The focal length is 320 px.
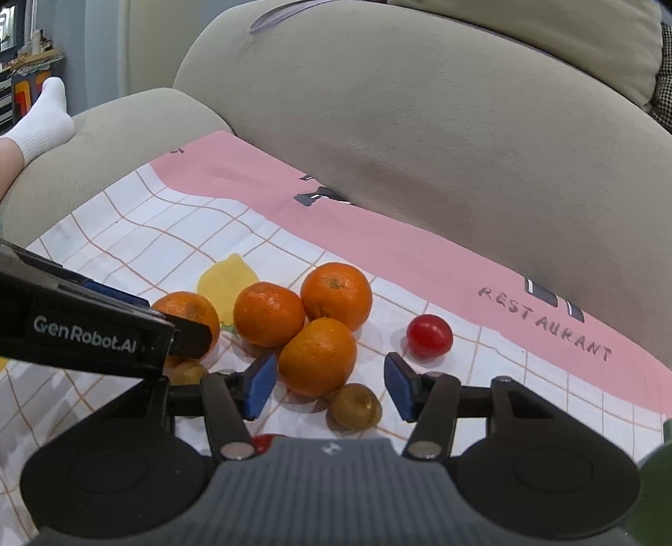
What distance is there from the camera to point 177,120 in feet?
1.309

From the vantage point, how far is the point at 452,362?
205 mm

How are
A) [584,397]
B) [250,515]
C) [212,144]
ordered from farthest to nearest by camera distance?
1. [212,144]
2. [584,397]
3. [250,515]

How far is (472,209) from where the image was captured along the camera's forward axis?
32.3 centimetres

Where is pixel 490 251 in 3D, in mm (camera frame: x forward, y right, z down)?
(325, 172, -25)

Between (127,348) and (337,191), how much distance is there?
0.346m

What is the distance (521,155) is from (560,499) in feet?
1.122

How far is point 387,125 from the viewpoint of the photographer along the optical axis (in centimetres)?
34.0

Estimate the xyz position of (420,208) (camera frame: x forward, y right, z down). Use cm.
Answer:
(35.0, 9.6, -7.3)

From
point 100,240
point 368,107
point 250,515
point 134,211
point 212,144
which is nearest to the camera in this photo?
point 250,515

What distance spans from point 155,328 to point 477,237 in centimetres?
32.7

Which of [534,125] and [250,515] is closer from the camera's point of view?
[250,515]

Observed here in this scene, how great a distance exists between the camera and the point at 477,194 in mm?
317

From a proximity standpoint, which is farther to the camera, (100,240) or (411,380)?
(100,240)

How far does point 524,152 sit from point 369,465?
0.348 metres

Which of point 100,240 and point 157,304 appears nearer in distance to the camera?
point 157,304

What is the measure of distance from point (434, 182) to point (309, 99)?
0.195m

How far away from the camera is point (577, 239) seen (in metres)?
0.276

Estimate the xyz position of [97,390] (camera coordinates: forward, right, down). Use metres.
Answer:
(0.145, -0.146, 0.071)

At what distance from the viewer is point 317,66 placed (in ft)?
1.175

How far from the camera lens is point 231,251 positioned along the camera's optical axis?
25.4cm

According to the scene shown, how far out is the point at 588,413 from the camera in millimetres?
179

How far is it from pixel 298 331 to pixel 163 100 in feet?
1.581
